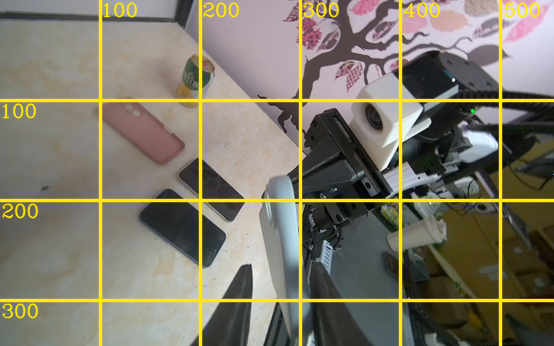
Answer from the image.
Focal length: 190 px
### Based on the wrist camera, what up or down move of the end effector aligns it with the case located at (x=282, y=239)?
Up by 1.6 cm

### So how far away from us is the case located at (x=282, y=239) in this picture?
9.4 cm

